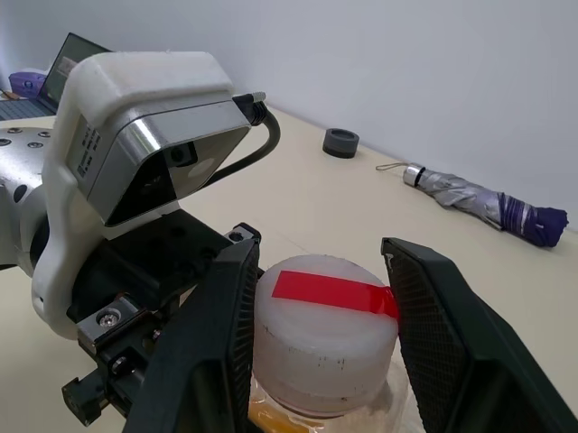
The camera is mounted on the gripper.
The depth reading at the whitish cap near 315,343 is 8.1 cm.
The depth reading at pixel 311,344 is 8.0 cm.
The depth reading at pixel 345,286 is 9.3 cm.
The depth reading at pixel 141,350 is 11.8 cm.
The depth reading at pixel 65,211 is 11.7 cm.
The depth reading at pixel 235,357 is 6.1 cm.
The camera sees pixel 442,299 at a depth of 7.0 cm.
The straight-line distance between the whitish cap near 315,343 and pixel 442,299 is 2.9 cm.
